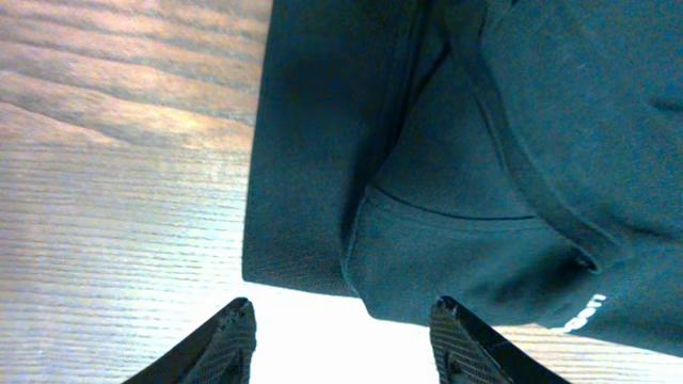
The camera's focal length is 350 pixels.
> need to line the fingers up with the dark fabric near column 515, row 211, which way, left or right?
right
> Find the depth of the dark fabric near column 515, row 211. Answer in mm.
approximately 173 mm
